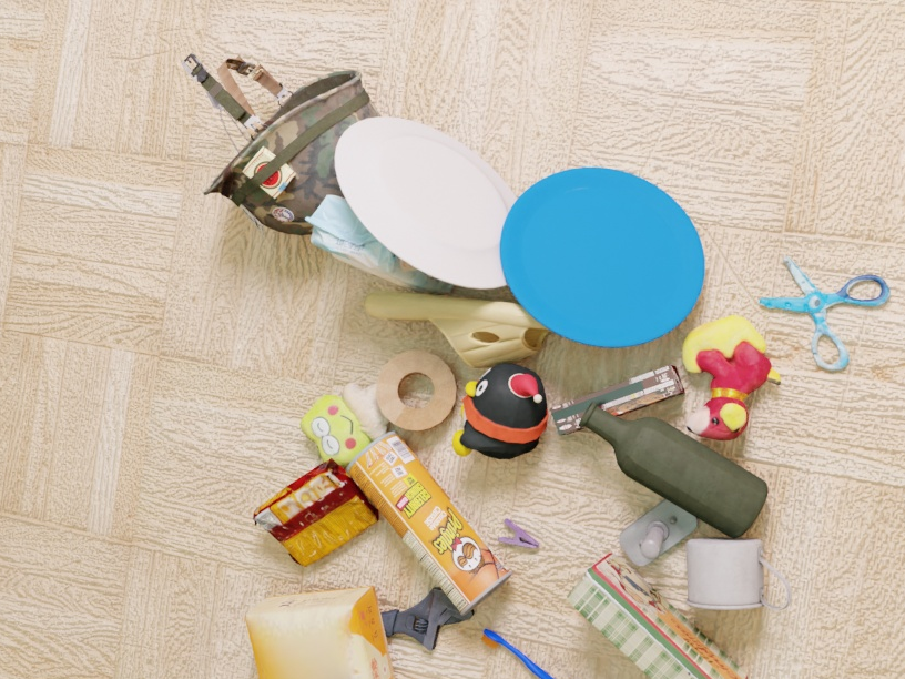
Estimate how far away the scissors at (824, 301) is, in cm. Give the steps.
Edges: (758, 300), (849, 356)
True size parallel to the image plane ≈ 11.4 cm
Size in the image = √((849 − 758)² + (356 − 300)²) = 107 px
Focal length ≈ 1020 px
Depth = focal length × true size ÷ size in the image = 1020 × 11.4 ÷ 107 = 108.7 cm
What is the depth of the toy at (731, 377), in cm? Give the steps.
Edges: (730, 315), (730, 440)
True size parallel to the image plane ≈ 13.4 cm
Size in the image = 440 − 315 = 125 px
Depth = focal length × true size ÷ size in the image = 1020 × 13.4 ÷ 125 = 109.3 cm
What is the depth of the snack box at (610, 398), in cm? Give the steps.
Edges: (551, 423), (680, 377)
True size parallel to the image plane ≈ 15.2 cm
Size in the image = √((680 − 551)² + (423 − 377)²) = 137 px
Depth = focal length × true size ÷ size in the image = 1020 × 15.2 ÷ 137 = 113.2 cm
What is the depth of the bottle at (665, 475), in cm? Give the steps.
Edges: (584, 413), (758, 516)
True size parallel to the image plane ≈ 21.5 cm
Size in the image = √((758 − 584)² + (516 − 413)²) = 202 px
Depth = focal length × true size ÷ size in the image = 1020 × 21.5 ÷ 202 = 108.6 cm
